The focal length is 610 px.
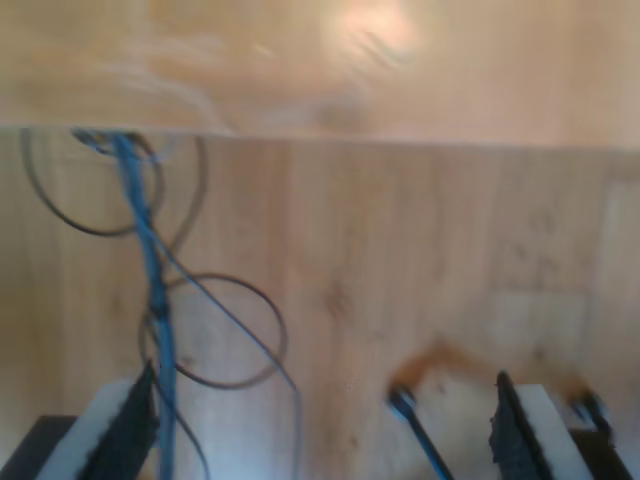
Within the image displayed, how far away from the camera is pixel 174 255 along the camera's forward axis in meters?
0.34

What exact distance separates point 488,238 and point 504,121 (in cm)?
7.1

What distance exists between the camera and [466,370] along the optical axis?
37.0 cm

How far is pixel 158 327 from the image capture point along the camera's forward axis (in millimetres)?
345

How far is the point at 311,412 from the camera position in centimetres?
37.2

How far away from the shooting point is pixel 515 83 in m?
0.30

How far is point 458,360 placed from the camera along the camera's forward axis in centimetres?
36.8

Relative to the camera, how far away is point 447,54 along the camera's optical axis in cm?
29.7

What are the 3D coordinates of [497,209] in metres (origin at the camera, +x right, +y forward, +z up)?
(0.096, 0.344, 0.016)

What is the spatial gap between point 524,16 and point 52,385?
320 mm

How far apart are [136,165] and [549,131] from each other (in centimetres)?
21.4

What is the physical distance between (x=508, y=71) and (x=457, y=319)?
0.14m

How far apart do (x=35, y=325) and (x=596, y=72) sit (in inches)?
12.75

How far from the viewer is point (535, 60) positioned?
0.986 ft

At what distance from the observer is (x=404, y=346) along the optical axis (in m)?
0.36

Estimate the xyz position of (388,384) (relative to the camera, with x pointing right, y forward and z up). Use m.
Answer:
(0.037, 0.370, -0.089)

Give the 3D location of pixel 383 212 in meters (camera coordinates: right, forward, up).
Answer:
(0.031, 0.341, 0.014)

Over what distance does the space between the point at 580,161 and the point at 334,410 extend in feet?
0.66
